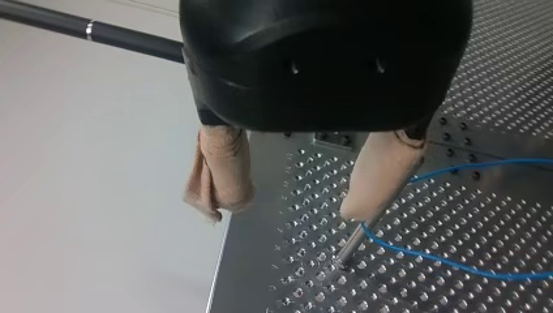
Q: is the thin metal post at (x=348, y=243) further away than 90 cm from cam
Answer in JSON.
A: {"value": false}
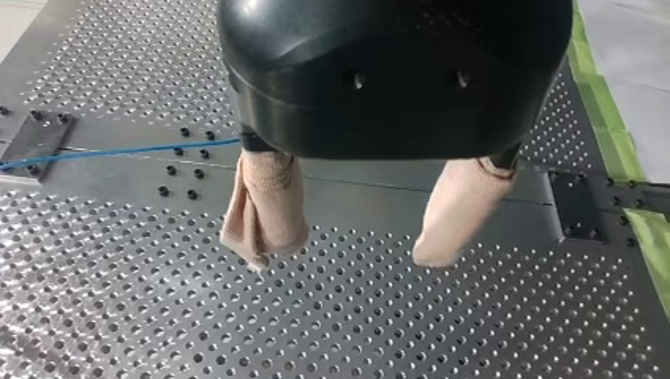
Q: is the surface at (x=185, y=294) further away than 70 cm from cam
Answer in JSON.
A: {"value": false}
